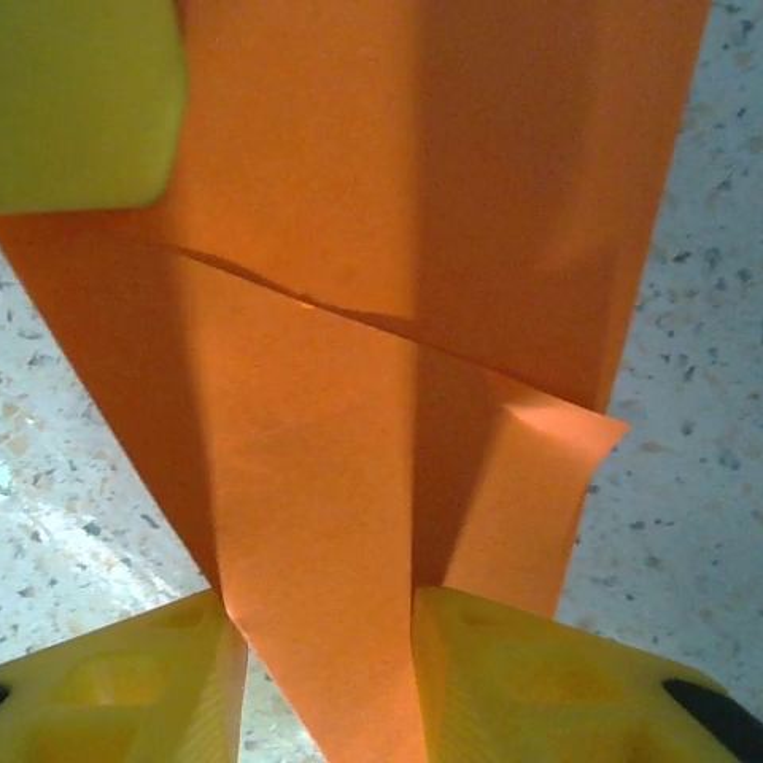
Relative to where the gripper currently aims, the paper at (410, 178) lies 11mm to the right and 60mm up.
